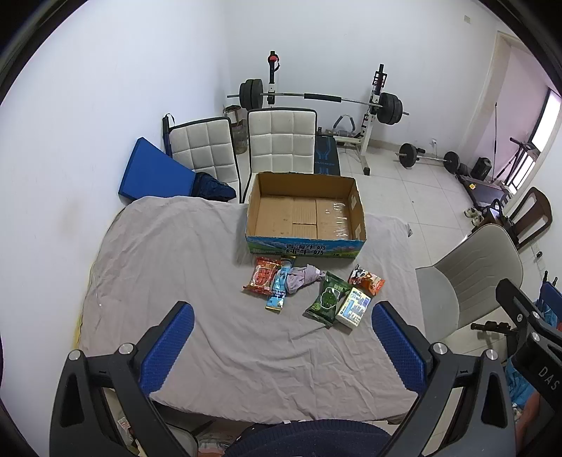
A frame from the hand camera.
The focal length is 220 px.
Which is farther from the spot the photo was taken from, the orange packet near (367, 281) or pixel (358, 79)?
pixel (358, 79)

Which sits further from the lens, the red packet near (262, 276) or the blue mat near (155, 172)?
blue mat

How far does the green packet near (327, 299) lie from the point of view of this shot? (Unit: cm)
53.0

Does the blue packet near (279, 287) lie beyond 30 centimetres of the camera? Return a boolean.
True

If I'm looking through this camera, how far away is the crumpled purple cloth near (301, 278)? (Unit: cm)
55.0

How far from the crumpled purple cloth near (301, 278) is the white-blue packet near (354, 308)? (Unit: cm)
15.8

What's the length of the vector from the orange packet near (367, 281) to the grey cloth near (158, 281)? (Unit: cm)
59.0

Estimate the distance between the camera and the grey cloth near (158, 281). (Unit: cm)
53.9

